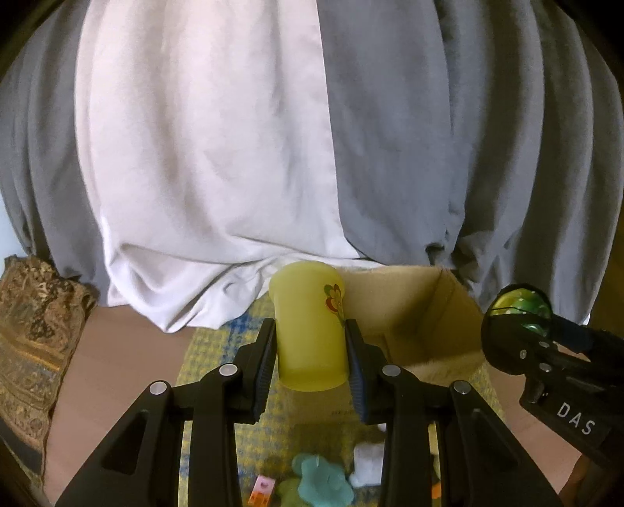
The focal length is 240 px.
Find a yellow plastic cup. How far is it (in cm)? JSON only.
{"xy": [306, 293], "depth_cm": 10.9}
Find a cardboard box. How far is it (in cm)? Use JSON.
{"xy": [414, 312], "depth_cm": 35.0}
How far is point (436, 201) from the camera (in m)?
0.31
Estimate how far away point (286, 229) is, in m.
0.37
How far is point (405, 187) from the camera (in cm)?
31.9
